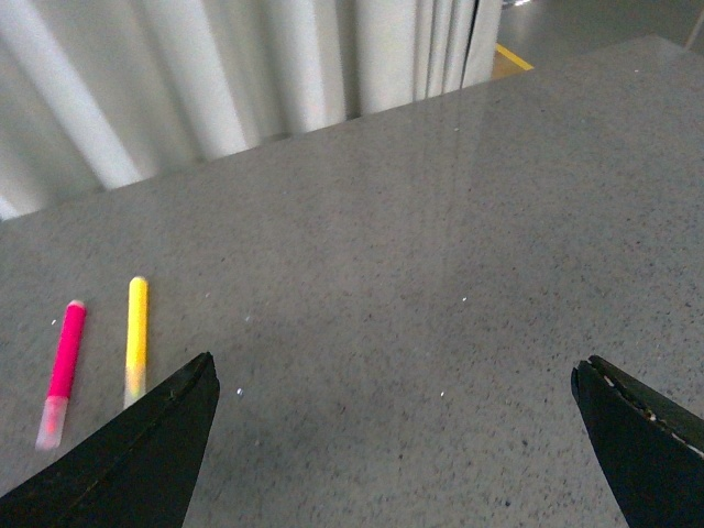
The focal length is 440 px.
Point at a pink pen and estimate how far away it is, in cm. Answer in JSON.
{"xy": [69, 341], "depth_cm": 37.7}
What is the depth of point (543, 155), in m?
0.502
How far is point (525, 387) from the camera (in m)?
0.328
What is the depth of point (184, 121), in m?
0.574
